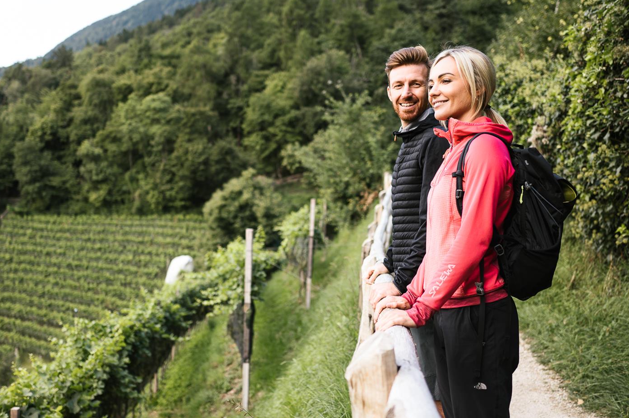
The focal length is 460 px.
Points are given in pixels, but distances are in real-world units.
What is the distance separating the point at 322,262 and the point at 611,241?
9.37m

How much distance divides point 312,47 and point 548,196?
4845 cm

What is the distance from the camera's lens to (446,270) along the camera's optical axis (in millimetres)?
1523

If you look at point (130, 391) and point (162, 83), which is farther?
point (162, 83)

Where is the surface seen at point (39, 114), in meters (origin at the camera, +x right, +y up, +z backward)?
(-29.70, 10.26, -47.20)

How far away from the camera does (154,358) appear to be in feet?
26.7

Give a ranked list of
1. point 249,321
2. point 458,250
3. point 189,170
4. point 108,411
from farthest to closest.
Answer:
point 189,170
point 249,321
point 108,411
point 458,250

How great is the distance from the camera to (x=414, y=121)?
244cm

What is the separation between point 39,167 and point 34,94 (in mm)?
27517

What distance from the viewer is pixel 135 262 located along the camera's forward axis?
89.8 feet

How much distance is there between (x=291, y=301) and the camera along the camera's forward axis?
11.3m

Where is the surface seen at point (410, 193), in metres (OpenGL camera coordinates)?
(0.46, 0.07, -2.27)

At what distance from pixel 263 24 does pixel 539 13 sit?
45.4 m

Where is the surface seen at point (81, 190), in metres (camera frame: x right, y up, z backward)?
(-20.11, 1.62, -37.83)

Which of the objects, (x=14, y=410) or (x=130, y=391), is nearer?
(x=14, y=410)

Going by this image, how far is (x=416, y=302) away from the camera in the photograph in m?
1.60

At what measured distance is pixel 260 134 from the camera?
1667 inches

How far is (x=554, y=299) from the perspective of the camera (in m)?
4.76

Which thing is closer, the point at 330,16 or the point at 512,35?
the point at 512,35

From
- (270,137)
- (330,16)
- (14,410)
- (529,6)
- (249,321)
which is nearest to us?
(14,410)

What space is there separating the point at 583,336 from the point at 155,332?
663 cm

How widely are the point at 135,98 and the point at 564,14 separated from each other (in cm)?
4019

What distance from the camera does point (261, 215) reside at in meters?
25.2
